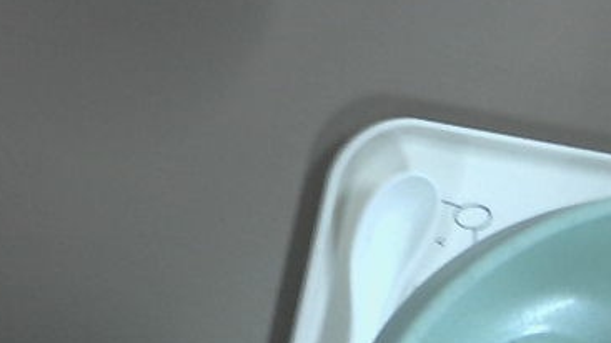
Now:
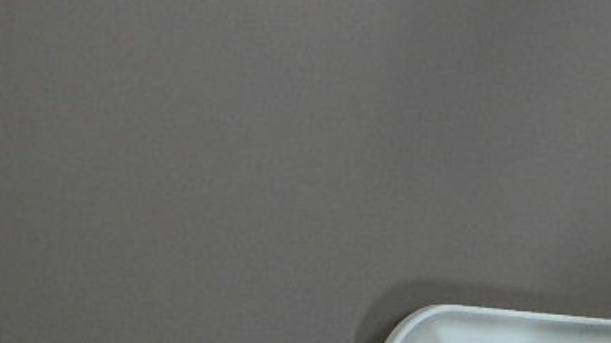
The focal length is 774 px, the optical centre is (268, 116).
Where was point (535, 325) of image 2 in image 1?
[510, 151]
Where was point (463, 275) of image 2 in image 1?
[434, 93]
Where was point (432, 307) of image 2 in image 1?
[391, 120]
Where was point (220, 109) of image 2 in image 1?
out of view
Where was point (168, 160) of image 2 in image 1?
out of view
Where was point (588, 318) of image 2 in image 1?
[568, 149]
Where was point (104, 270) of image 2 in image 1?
[51, 53]
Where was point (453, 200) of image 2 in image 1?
[429, 15]
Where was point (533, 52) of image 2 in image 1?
out of view
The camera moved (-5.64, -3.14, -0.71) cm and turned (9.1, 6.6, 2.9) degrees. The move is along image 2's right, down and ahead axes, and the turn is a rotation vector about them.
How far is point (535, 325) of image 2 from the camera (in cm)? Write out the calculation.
Same point in image 1: (510, 151)
Lens distortion: small
Corrected for the turn = (510, 151) rotated by (-9.1, -6.6, -2.9) degrees = (423, 263)
Parallax in x = 423 - 535 = -112 px
Pixels from centre = 423 - 268 = 155 px
Depth = (focal length * move right - pixels from centre * move ahead) / parallax = (774 * (-5.64) - 155 * (-0.71)) / (-112) = (-4365.36 - (-110.05)) / (-112) = -4255.31 / (-112) = 38.0 cm
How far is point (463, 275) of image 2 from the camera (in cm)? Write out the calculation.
Same point in image 1: (434, 93)
Lens distortion: small
Corrected for the turn = (434, 93) rotated by (-9.1, -6.6, -2.9) degrees = (345, 210)
Parallax in x = 345 - 463 = -118 px
Pixels from centre = 345 - 268 = 77 px
Depth = (focal length * move right - pixels from centre * move ahead) / parallax = (774 * (-5.64) - 77 * (-0.71)) / (-118) = (-4365.36 - (-54.67)) / (-118) = -4310.69 / (-118) = 36.5 cm
